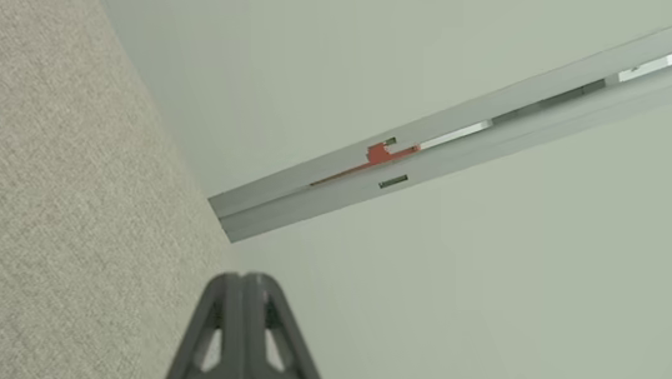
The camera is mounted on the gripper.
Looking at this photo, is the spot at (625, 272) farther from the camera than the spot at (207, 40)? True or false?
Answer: True.
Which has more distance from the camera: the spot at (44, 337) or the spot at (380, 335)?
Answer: spot at (380, 335)
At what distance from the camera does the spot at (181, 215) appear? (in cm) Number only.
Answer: 38.2
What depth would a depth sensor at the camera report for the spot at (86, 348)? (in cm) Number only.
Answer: 23.4
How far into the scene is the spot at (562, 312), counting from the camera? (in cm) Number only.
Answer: 87.5
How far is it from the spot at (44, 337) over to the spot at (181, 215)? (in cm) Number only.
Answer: 17.4
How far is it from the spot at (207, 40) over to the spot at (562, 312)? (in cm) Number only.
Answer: 58.5
